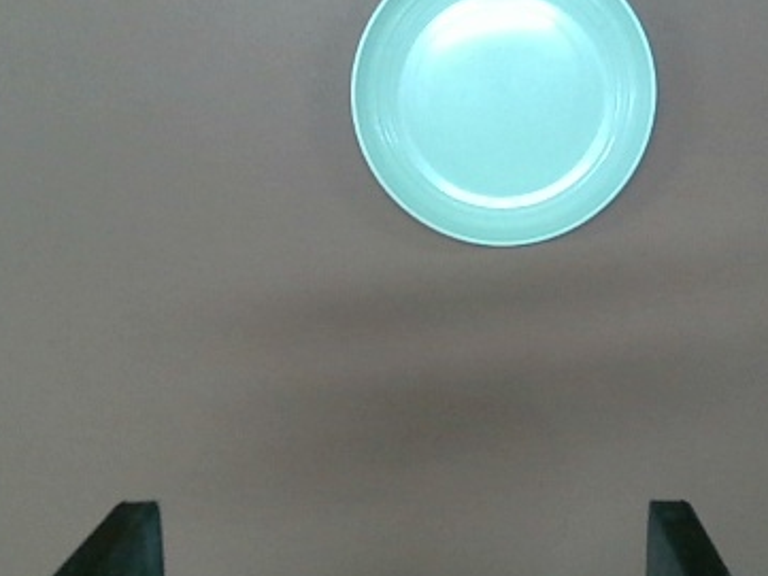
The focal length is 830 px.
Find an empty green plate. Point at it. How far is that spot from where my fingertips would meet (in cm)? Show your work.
Where the fingertips would meet: at (408, 520), depth ≈ 16.4 cm
Empty green plate: at (503, 92), depth ≈ 55.4 cm
Forward = object depth − fingertip depth = 55.4 − 16.4 = 39.0 cm
Right of the fingertips ≈ 3.9 cm
Down from the fingertips ≈ -14.1 cm
Distance = √(forward² + right² + down²) = √(39.0² + 3.9² + (-14.1)²) = 41.7 cm
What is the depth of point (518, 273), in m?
0.578
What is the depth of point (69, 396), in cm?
59.5
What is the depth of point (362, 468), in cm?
60.0
